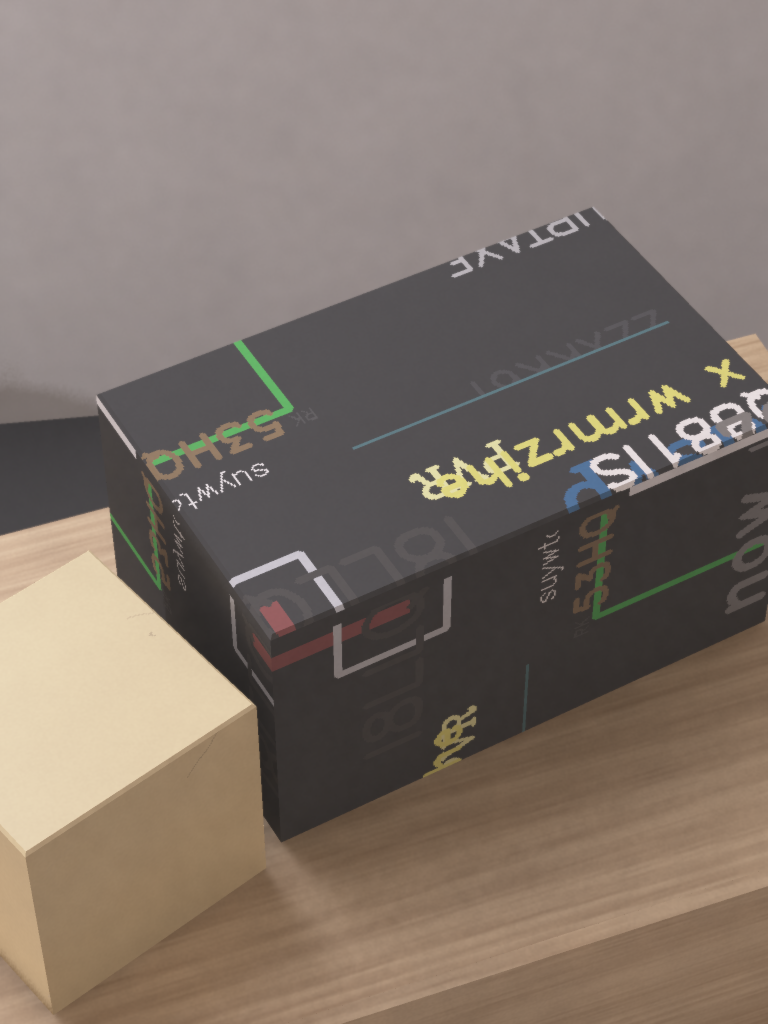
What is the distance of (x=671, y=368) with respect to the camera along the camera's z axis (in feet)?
1.779

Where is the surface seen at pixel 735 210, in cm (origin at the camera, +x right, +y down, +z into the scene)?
(14.5, -12.4, 103.8)

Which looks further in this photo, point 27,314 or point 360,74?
point 27,314

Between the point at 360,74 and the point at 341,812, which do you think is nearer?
the point at 341,812

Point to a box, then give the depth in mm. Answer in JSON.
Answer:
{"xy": [446, 508], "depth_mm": 514}

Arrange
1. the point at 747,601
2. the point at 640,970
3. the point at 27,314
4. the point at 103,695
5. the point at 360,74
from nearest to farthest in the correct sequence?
the point at 103,695
the point at 640,970
the point at 747,601
the point at 360,74
the point at 27,314

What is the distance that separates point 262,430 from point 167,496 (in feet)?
0.086

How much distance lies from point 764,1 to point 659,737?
481 mm

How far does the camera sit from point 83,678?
19.64 inches

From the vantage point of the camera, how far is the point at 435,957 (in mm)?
519

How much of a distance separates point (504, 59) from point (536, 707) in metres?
0.467

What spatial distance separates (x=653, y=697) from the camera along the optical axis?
567mm

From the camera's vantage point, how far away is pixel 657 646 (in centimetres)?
56.4

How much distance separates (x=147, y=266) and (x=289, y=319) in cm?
6.7

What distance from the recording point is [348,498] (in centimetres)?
51.6

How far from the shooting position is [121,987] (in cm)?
51.4

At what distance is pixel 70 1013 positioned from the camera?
51.0 cm

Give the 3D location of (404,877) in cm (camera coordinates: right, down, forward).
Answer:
(0.4, 7.7, 53.3)
